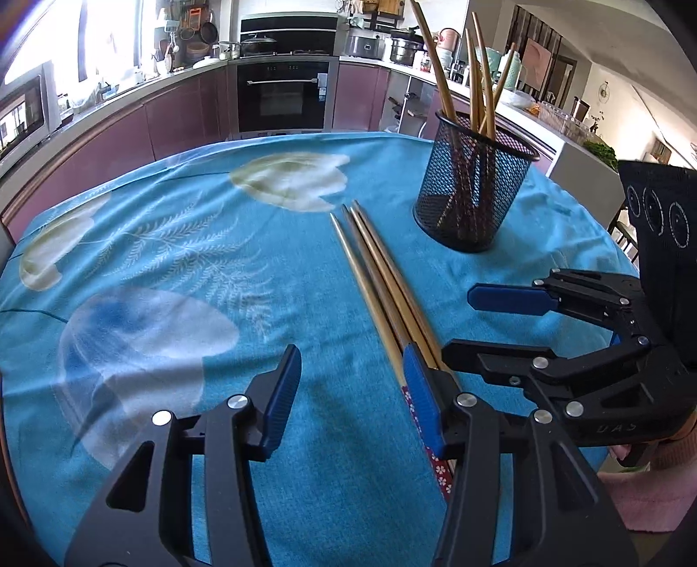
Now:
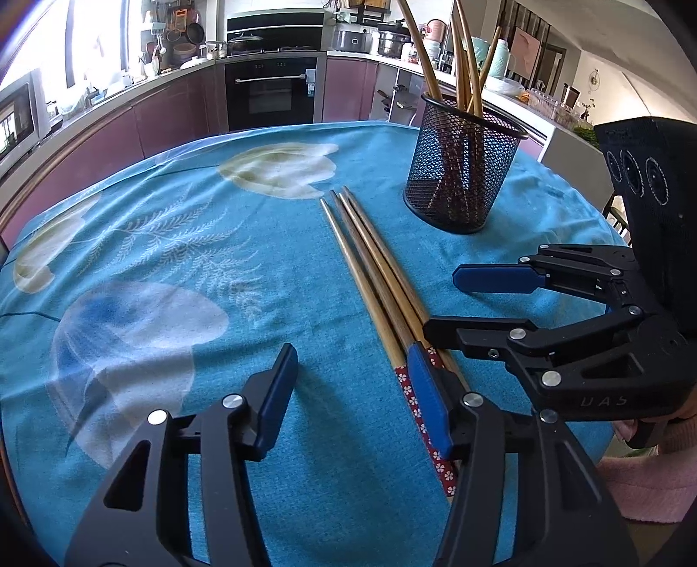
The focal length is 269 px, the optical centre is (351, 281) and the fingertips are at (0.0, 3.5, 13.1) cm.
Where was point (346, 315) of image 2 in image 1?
[354, 332]
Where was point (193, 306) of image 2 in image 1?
[204, 317]
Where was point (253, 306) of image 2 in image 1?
[263, 320]
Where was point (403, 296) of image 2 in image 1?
[409, 315]
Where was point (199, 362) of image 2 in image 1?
[209, 373]
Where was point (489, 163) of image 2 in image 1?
[500, 184]
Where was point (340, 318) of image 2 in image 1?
[348, 335]
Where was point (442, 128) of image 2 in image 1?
[455, 147]
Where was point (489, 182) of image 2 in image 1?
[498, 203]
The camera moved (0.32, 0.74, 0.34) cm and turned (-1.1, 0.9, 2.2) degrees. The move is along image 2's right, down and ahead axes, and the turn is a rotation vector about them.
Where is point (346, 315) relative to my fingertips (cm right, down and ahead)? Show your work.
Match in image 1: (354, 332)
Lens distortion: small
With the camera's turn undone = (354, 332) rotated by (1.1, -0.9, -2.2) degrees = (352, 327)
Parallax in y = 327 - 315 = 12 px
Pixels from centre = 327 - 281 = 46 px
Depth = (focal length × move down - pixels from centre × move ahead) / parallax = (269 × 0.74 - 46 × 0.34) / 12 = (199.06 - 15.64) / 12 = 183.42 / 12 = 15.3 cm
Right of the camera = (x - centre x) × depth / focal length = (346 - 351) × 15.3 / 269 = -0.3 cm
Down from the camera = (y - centre y) × depth / focal length = (315 - 281) × 15.3 / 269 = 1.9 cm
Offset = (right, down, depth) - fingertips = (-0.3, 1.9, 15.3) - (0.0, 3.5, 13.1) = (-0.3, -1.6, 2.2) cm
Between the fingers? no
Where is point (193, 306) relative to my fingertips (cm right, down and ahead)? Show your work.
Match in image 1: (204, 317)
Lens distortion: too large to triangulate
Depth ≈ 13.7 cm
Right of the camera ≈ -9.2 cm
Down from the camera ≈ 1.4 cm
Offset = (right, down, depth) - fingertips = (-9.2, 1.4, 13.7) - (0.0, 3.5, 13.1) = (-9.2, -2.1, 0.6) cm
Between the fingers? no
